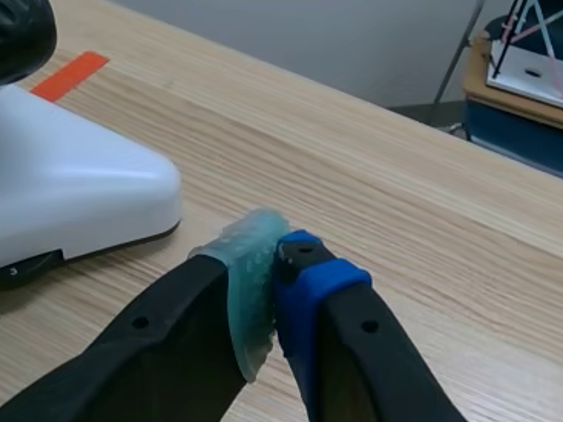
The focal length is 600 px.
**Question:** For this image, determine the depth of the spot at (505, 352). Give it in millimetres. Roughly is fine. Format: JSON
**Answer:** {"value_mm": 310}

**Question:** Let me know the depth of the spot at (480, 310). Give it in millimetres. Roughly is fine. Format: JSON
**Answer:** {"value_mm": 327}

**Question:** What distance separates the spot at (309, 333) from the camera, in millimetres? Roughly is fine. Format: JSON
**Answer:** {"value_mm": 101}

